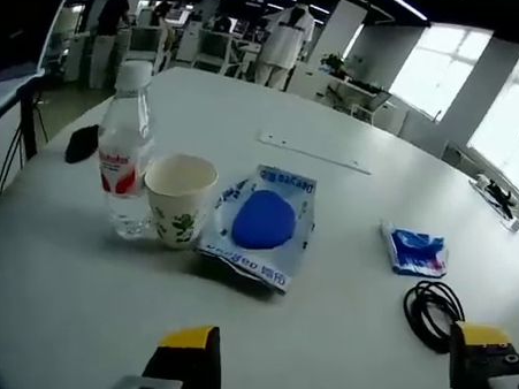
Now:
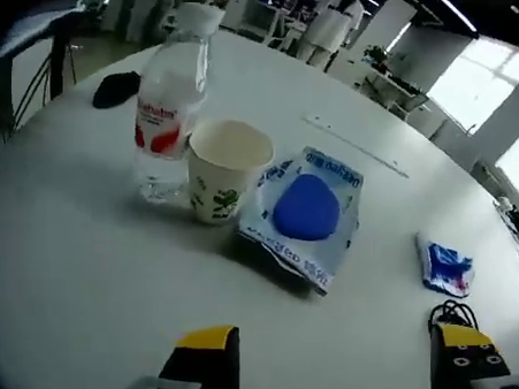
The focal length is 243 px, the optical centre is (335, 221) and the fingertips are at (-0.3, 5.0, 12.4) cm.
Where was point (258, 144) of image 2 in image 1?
[203, 170]
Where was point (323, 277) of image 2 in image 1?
[282, 279]
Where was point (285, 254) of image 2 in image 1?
[242, 263]
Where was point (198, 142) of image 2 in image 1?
[152, 178]
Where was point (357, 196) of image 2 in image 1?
[312, 200]
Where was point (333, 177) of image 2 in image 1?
[286, 188]
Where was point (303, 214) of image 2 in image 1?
[260, 226]
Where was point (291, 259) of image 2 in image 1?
[247, 267]
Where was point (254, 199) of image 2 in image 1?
[213, 220]
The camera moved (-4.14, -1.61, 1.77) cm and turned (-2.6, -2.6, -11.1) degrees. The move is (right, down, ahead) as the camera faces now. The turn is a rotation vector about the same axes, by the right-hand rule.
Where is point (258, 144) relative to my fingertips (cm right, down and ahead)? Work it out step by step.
Match in image 1: (203, 170)
Lens distortion: too large to triangulate
Estimated depth ≈ 20.1 cm
Right of the camera ≈ -6.9 cm
Down from the camera ≈ -6.9 cm
Offset = (right, down, depth) - fingertips = (-6.9, -6.9, 20.1) - (-0.3, 5.0, 12.4) = (-6.6, -11.9, 7.7) cm
Between the fingers? no
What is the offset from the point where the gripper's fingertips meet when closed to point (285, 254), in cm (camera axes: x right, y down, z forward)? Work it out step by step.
Match in image 1: (242, 263)
Lens distortion: too large to triangulate
Estimated depth ≈ 21.1 cm
Right of the camera = (x - centre x) · depth / focal length = (285 - 335) · 21.1 / 243 = -4.3 cm
Down from the camera = (y - centre y) · depth / focal length = (254 - 221) · 21.1 / 243 = 2.9 cm
Offset = (right, down, depth) - fingertips = (-4.3, 2.9, 21.1) - (-0.3, 5.0, 12.4) = (-4.0, -2.1, 8.7) cm
Between the fingers? no
